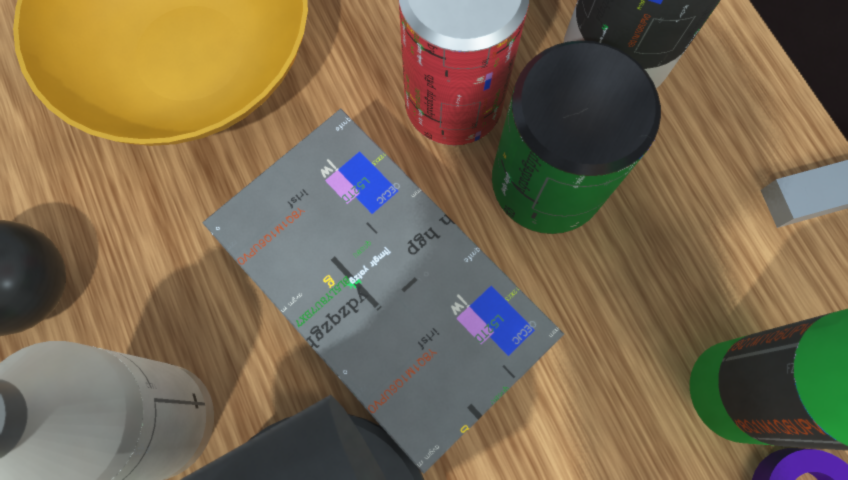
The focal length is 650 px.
Query: What's the distance from my viewpoint to the box seen at (383, 287), in inches?
Result: 13.6
Query: What's the distance from my viewpoint to the can seen at (572, 134), in inches?
Result: 12.4
Query: What's the distance from my viewpoint to point (711, 348), in inches?
Result: 15.4
